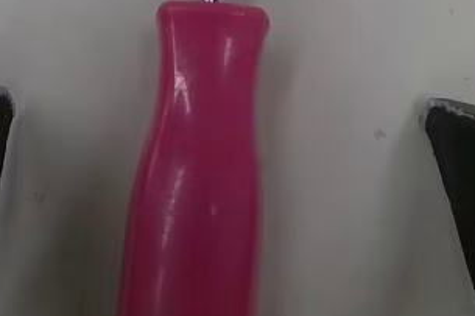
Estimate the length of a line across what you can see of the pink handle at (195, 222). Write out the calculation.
True size ≈ 1.9 cm
Endpoints: (128, 217), (259, 228)
Size in pixels = √((259 - 128)² + (228 - 217)²) = 131 px
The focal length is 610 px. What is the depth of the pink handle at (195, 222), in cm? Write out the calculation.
Depth = focal length · true size / size in pixels = 610 · 1.9 / 131 = 8.8 cm
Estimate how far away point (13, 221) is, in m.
0.102
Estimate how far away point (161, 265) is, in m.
0.083
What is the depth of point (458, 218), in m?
0.089
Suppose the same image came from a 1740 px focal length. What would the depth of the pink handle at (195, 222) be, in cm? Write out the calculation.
Depth = focal length · true size / size in pixels = 1740 · 1.9 / 131 = 25.2 cm
